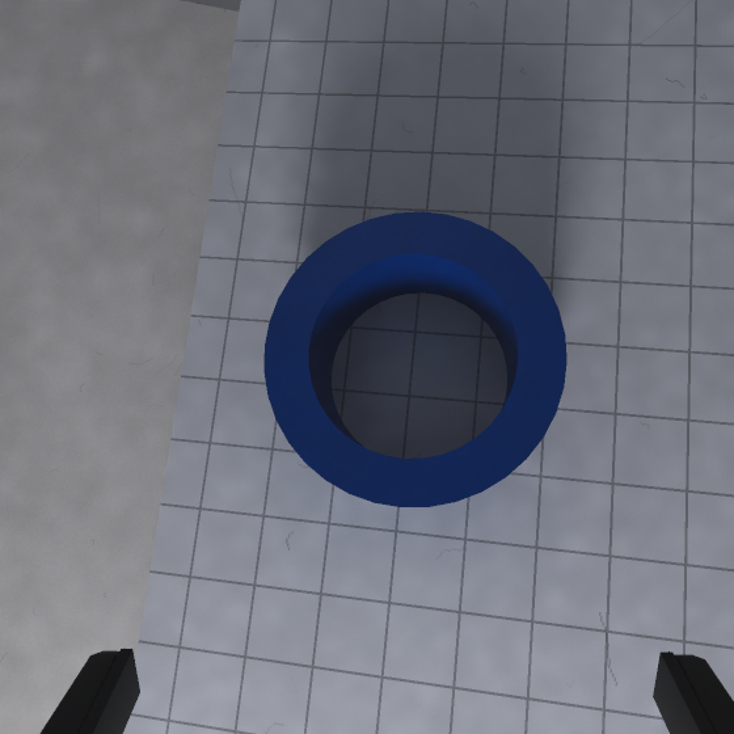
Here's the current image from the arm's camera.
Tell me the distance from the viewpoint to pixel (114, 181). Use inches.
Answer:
Depth: 13.0 in.
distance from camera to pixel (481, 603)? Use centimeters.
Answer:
Estimated at 27.0 cm.
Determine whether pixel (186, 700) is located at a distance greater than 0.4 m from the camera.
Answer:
no
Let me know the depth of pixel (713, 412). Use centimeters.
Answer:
Pixel (713, 412) sits about 27.3 cm away.
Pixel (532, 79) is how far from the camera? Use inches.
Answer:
Depth: 12.3 in.
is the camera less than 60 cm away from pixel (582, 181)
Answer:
yes
